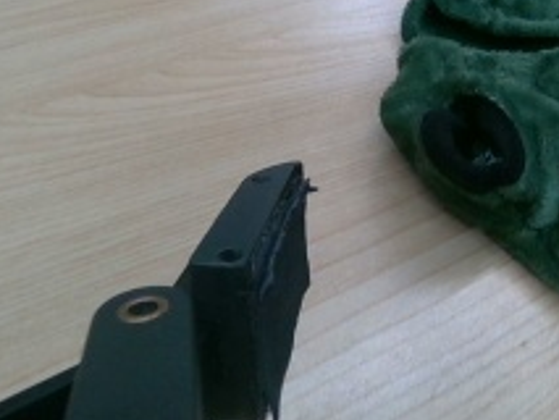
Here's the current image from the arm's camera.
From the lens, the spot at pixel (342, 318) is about 7.5 inches away.
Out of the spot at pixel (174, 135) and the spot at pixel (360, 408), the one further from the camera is the spot at pixel (174, 135).
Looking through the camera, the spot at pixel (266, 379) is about 3.2 inches away.
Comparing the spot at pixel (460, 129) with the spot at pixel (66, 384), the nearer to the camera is the spot at pixel (66, 384).
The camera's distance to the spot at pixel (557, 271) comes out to 7.2 inches.
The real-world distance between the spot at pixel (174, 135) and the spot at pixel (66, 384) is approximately 6.6 inches.
